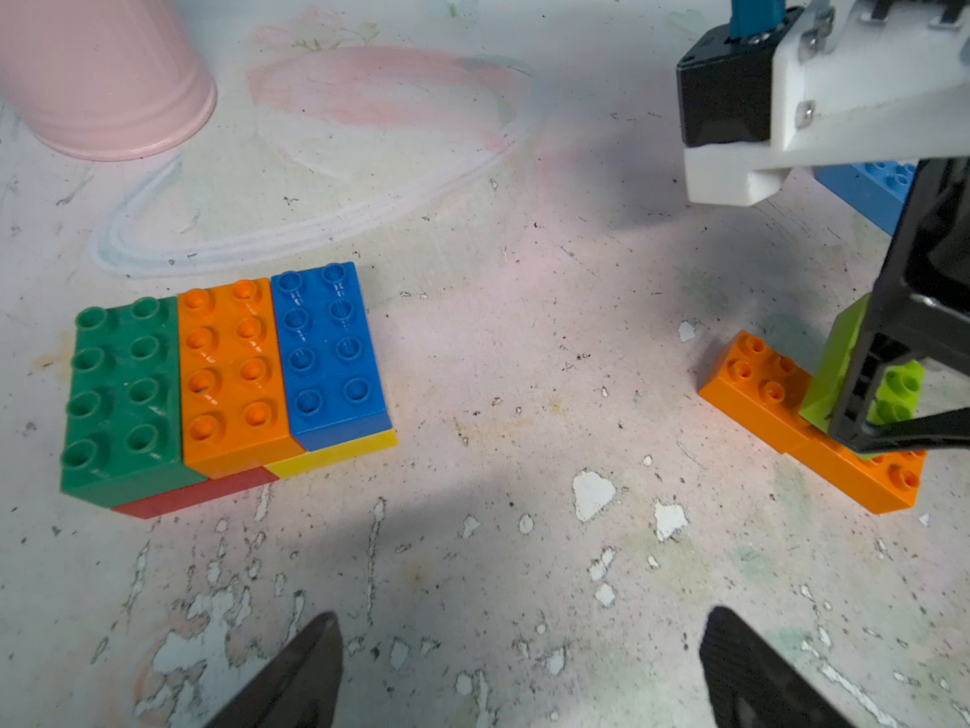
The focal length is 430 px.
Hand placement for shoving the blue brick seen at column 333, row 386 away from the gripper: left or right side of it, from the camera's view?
right

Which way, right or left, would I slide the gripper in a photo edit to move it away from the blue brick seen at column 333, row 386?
right

